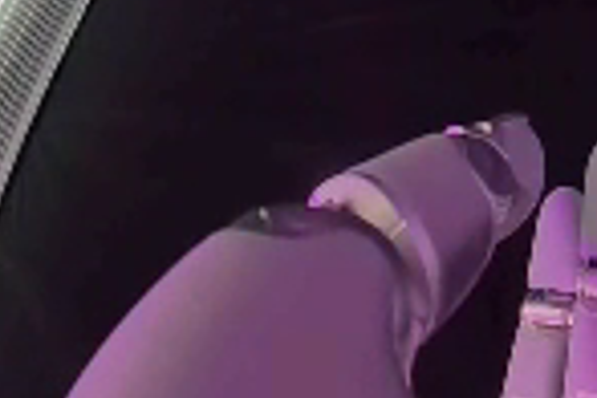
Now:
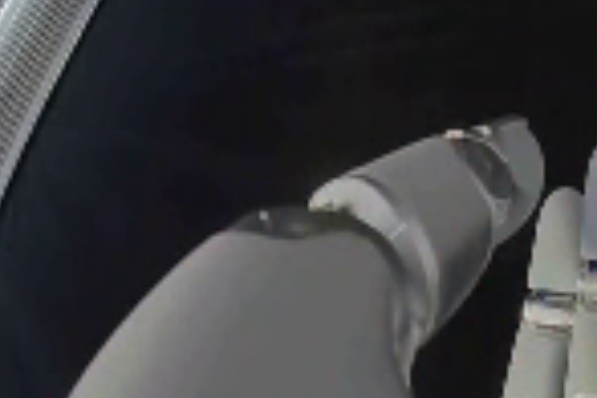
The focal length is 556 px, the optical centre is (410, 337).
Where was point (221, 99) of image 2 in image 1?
[225, 72]
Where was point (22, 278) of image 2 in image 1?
[30, 258]
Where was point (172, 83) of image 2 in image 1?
[176, 58]
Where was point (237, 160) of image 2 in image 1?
[243, 131]
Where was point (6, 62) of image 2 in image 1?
[8, 46]
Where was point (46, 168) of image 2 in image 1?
[51, 148]
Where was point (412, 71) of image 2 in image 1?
[415, 36]
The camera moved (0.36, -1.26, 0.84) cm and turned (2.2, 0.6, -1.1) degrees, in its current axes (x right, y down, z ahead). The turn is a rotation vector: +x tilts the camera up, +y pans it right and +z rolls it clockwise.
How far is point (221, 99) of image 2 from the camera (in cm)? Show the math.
Same point in image 1: (225, 72)
Lens distortion: too large to triangulate
Depth ≈ 98.4 cm
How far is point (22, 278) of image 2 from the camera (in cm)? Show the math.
Same point in image 1: (30, 258)
Lens distortion: too large to triangulate
Depth ≈ 107.5 cm
